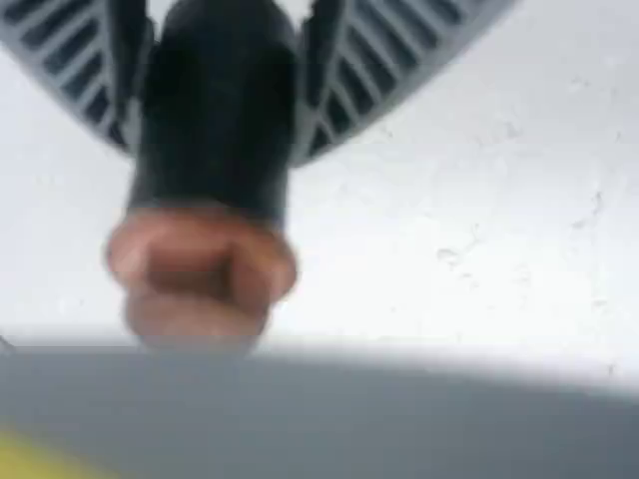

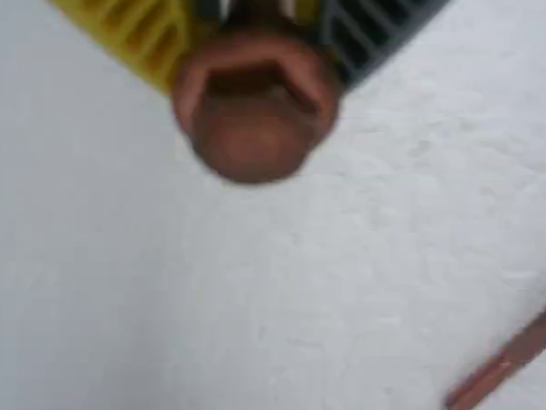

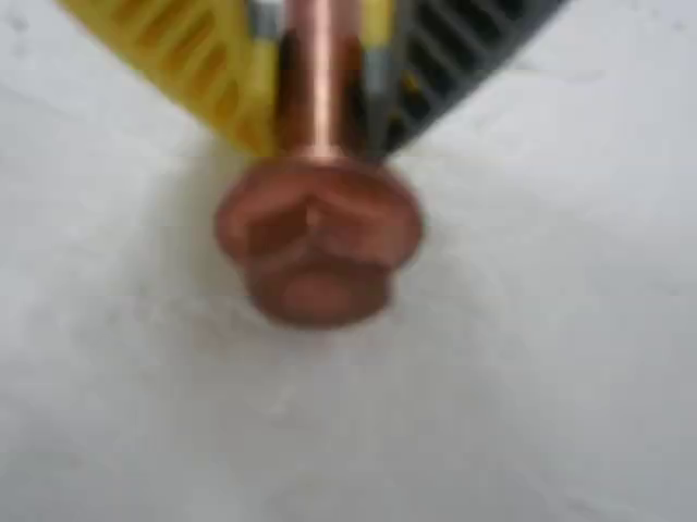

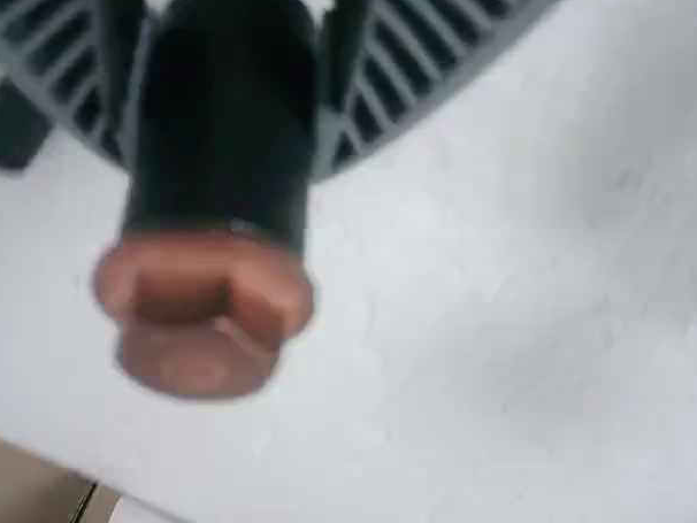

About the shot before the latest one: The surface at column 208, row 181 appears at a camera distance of 103mm.
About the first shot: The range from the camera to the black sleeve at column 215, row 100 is 62mm.
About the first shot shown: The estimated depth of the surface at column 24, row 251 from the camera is 274mm.
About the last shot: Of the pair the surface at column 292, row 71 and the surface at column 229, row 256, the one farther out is the surface at column 292, row 71.
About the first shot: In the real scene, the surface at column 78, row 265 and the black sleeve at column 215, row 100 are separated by 249mm, point to point.
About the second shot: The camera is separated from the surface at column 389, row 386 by 284mm.
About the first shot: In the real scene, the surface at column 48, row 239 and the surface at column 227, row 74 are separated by 268mm, point to point.
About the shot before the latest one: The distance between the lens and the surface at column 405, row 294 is 107mm.
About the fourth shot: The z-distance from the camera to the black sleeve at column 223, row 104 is 107mm.
